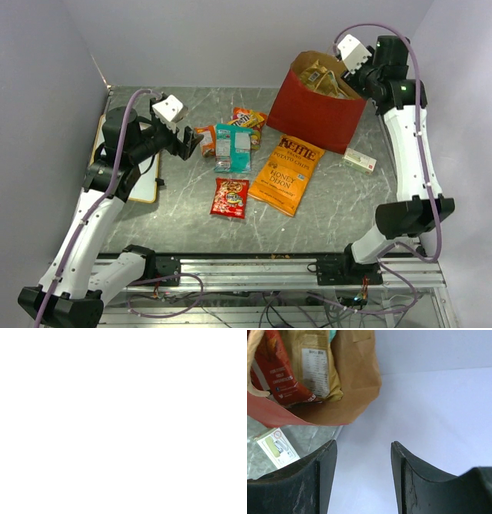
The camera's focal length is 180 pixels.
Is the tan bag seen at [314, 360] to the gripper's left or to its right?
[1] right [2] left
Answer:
[2] left
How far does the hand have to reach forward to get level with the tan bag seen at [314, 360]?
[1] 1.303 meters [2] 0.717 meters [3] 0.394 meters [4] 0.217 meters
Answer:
[4] 0.217 meters
